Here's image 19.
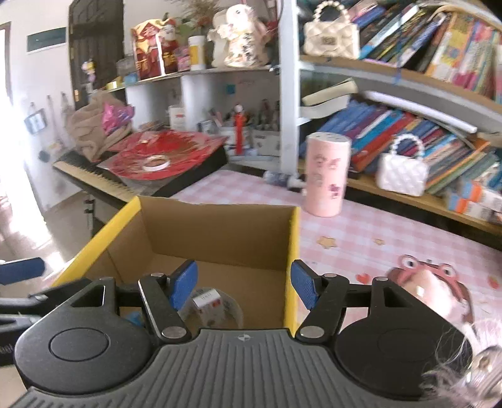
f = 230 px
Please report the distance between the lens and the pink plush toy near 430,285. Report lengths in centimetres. roughly 20.4 centimeters
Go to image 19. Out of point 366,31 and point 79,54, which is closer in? point 366,31
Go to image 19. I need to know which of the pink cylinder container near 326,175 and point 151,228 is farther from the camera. the pink cylinder container near 326,175
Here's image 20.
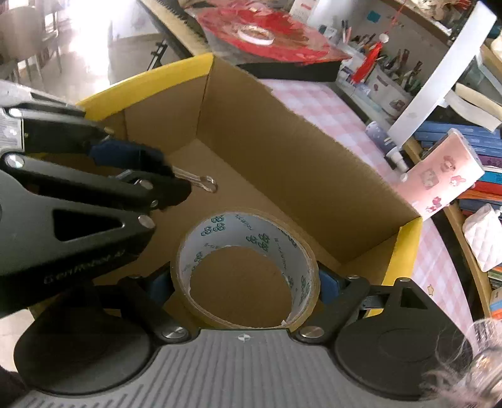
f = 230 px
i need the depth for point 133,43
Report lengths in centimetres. roughly 171.2 centimeters
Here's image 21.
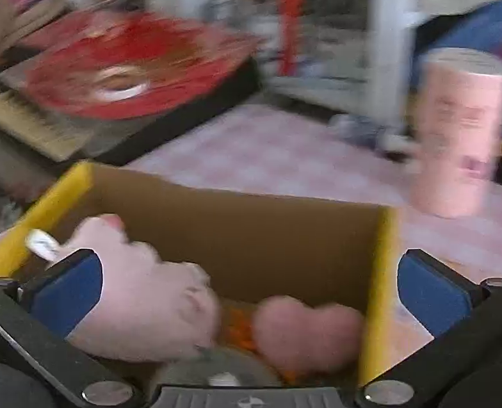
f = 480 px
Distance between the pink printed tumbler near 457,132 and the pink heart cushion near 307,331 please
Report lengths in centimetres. roughly 24.5 centimeters
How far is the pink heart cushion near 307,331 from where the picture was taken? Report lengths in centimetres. roughly 30.7 centimeters
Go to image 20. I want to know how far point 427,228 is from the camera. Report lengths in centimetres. roughly 33.0 centimeters
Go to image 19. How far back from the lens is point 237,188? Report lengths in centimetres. roughly 59.2 centimeters
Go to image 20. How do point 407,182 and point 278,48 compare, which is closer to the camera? point 407,182
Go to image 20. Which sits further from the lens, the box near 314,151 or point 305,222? point 305,222
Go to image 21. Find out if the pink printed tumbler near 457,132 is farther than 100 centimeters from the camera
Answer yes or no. no
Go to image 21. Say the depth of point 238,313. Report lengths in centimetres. roughly 37.4 centimeters
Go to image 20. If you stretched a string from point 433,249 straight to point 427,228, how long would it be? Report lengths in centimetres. roughly 4.2 centimeters
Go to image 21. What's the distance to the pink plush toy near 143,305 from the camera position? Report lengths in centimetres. roughly 27.3 centimeters
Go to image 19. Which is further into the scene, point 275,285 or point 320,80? point 320,80
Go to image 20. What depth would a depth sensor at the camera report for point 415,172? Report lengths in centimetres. roughly 28.6 centimeters
